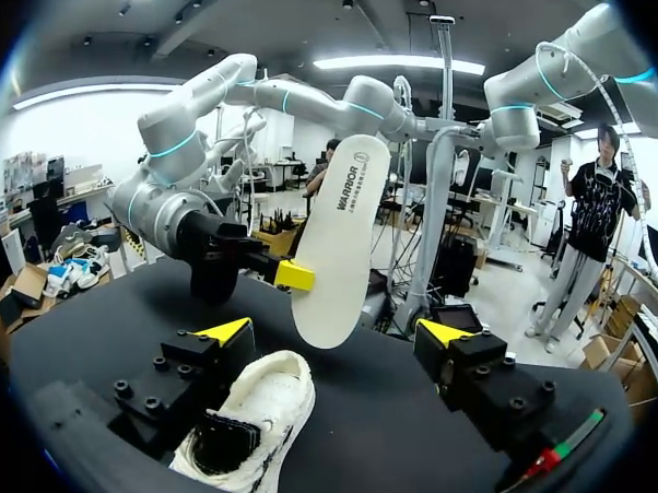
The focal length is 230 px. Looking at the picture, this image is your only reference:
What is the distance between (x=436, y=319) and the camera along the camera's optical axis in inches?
39.19

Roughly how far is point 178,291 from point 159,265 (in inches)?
6.46

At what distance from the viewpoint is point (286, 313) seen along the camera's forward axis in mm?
388

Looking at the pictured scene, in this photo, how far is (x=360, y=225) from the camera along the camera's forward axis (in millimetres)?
239

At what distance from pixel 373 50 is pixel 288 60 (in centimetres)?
186.0

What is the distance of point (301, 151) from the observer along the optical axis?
246.45 inches

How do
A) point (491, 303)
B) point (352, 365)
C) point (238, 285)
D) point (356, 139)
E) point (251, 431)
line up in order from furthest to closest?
point (491, 303) > point (238, 285) > point (352, 365) > point (356, 139) > point (251, 431)

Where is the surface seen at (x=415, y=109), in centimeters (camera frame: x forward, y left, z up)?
(455.1, -206.3, 327.1)

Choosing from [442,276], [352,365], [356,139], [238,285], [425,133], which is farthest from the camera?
[442,276]

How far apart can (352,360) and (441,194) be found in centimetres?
81.3

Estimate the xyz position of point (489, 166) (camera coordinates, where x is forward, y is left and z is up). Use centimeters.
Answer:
(319.3, -282.5, 140.3)

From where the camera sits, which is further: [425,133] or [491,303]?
[491,303]

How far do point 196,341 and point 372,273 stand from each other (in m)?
1.371

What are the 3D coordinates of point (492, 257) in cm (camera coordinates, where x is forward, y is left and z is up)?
(269.4, -231.9, -17.0)

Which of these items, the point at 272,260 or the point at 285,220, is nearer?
the point at 272,260

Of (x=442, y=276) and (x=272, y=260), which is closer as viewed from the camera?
(x=272, y=260)

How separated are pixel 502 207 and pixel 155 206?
3739 mm

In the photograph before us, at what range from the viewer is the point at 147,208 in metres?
0.258

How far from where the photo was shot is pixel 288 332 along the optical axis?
1.125ft

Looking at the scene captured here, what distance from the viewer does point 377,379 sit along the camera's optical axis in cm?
26.6

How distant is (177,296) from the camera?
1.253 feet

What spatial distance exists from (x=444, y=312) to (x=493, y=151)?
790mm

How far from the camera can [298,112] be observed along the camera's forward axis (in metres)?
0.530
